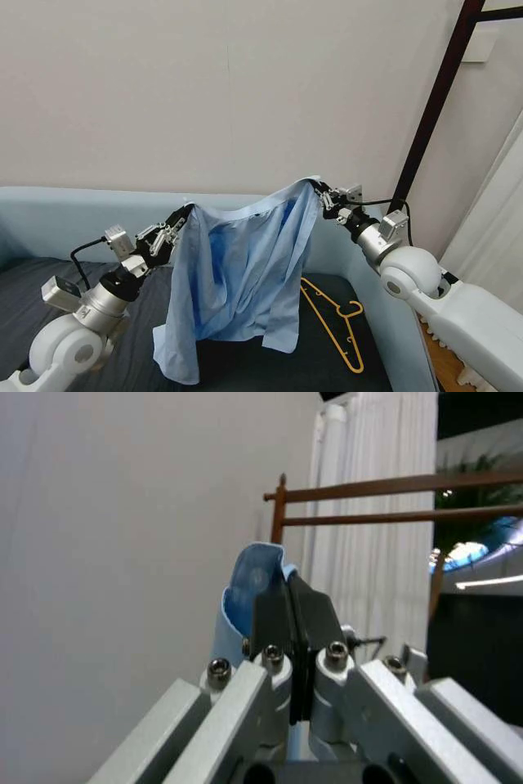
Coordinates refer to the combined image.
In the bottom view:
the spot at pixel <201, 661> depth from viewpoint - 96 cm
